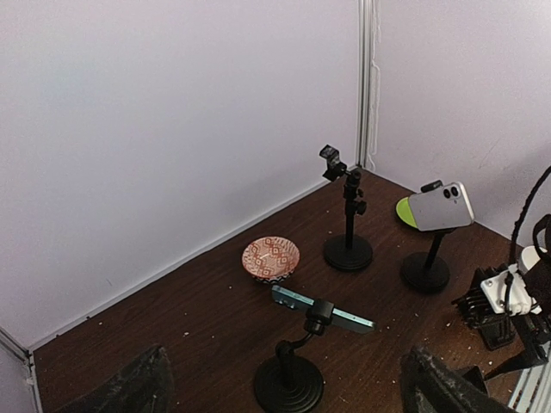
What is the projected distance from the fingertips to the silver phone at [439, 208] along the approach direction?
~33.6cm
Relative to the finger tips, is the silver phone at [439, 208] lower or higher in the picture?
Higher
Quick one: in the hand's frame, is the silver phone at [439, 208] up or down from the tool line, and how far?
Down by 8.0cm
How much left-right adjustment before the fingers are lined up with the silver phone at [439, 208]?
Right by 25.3cm
